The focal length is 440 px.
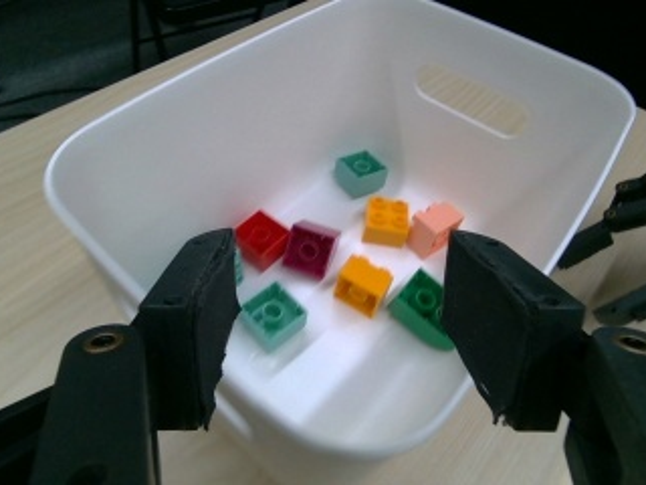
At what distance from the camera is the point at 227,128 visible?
257mm

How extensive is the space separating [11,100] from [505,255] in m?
1.719

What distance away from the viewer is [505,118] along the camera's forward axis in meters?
0.464

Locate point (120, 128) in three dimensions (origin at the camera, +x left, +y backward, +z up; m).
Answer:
(0.093, -0.196, 0.052)

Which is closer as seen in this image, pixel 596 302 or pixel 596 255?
pixel 596 302

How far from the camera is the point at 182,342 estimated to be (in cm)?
7.2

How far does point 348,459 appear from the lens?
119 millimetres

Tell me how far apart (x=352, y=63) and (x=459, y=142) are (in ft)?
0.321

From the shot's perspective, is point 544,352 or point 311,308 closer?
point 544,352

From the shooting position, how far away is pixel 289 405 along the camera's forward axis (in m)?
0.262

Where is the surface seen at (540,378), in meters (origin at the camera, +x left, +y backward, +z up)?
(-0.036, -0.074, -0.023)

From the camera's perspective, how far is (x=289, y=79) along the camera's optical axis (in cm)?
28.0

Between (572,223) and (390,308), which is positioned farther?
(390,308)

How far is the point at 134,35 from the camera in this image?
1.285m

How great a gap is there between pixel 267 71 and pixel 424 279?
167mm

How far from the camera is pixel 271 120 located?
28.8 cm

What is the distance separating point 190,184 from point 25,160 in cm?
21.5

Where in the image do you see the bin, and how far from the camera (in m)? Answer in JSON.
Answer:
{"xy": [57, 172], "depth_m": 0.169}
